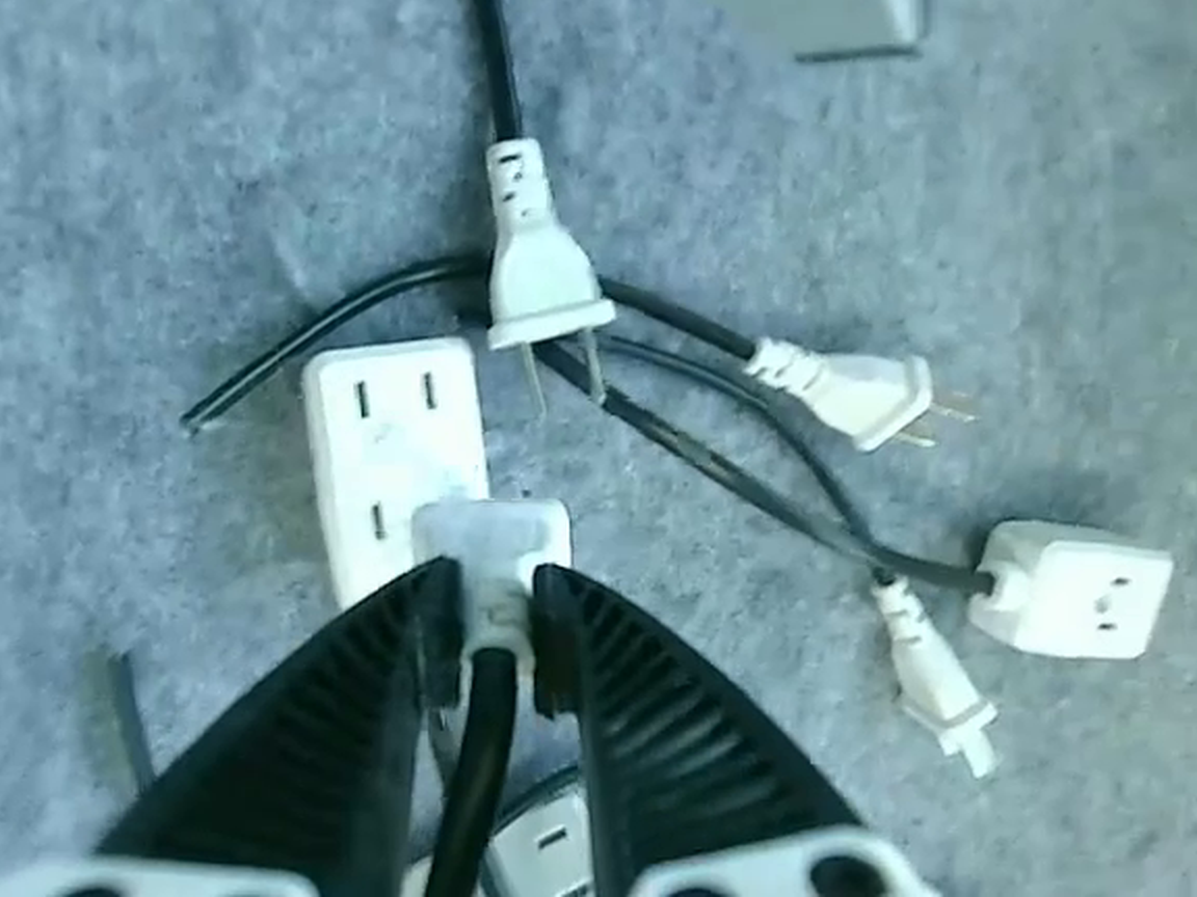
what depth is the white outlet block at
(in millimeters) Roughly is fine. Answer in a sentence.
I'd say 167 millimetres.
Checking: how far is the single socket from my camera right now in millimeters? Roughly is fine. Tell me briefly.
Looks like 227 millimetres.
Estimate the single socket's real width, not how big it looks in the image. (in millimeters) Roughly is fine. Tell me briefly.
roughly 32 millimetres
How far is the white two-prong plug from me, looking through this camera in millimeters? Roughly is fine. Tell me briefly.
Somewhere near 135 millimetres.
